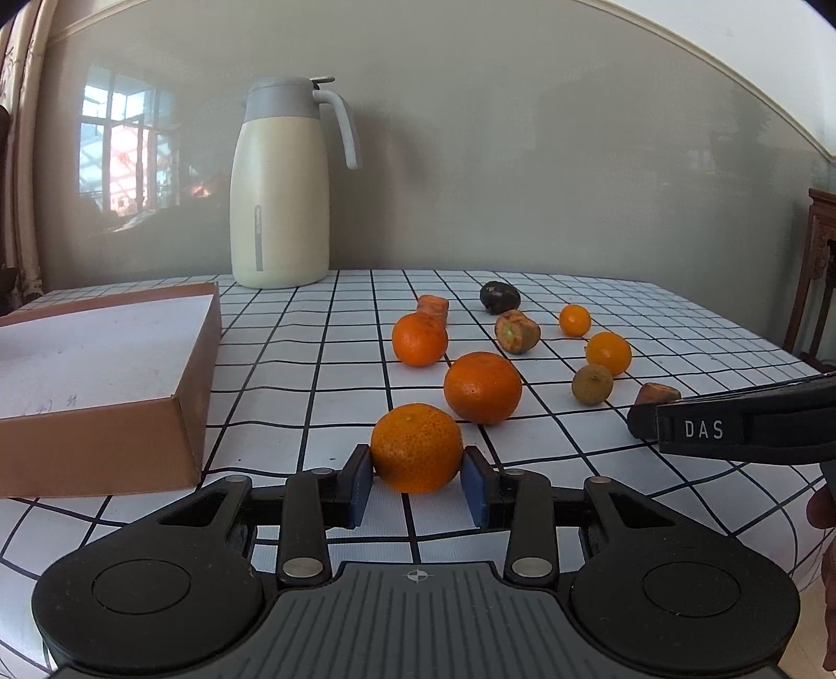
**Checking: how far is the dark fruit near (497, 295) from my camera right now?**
~387 millimetres

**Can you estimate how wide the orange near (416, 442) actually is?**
~35 millimetres

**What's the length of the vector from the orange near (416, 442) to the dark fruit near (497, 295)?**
~276 millimetres

